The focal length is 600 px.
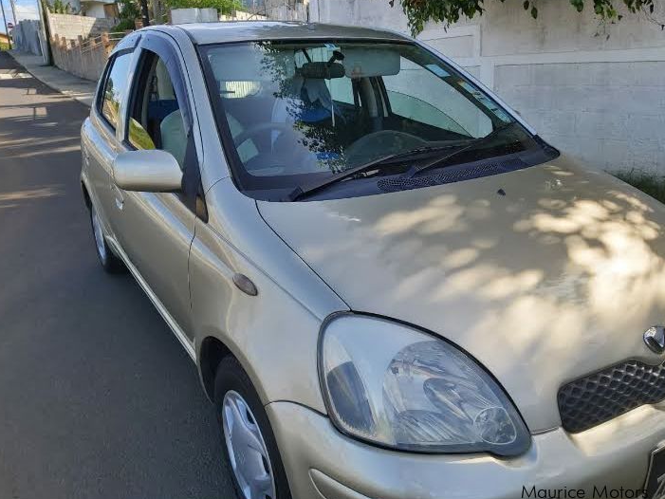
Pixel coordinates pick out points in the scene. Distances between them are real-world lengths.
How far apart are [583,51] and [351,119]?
3899mm

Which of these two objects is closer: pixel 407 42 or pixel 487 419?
pixel 487 419

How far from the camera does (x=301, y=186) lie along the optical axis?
2.23 meters

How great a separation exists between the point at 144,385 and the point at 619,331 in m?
2.43

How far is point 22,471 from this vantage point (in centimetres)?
257

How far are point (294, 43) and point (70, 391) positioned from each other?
2140 millimetres

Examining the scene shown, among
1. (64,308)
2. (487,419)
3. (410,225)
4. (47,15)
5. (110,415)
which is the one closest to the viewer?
(487,419)

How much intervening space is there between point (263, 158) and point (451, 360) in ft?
3.93

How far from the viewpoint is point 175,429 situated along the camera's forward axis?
284cm

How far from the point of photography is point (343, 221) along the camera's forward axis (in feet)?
6.63

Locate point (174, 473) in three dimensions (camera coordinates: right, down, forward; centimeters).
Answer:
(-67, 95, 253)

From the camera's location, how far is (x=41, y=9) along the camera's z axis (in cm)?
3375

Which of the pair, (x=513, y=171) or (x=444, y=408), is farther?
(x=513, y=171)

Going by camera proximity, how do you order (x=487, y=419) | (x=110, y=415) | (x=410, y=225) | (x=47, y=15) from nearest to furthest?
(x=487, y=419) < (x=410, y=225) < (x=110, y=415) < (x=47, y=15)

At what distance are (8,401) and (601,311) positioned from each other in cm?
287

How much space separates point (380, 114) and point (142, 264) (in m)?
1.47

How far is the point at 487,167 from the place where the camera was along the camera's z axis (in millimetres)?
2471

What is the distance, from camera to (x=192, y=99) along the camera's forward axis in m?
2.48

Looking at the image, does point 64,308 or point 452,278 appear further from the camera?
point 64,308

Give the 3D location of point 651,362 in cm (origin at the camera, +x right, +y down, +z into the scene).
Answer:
(90, 32, 169)

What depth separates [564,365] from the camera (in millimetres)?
1588

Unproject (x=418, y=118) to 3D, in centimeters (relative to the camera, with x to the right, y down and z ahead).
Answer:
(43, -65, 295)

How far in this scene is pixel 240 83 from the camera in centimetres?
261
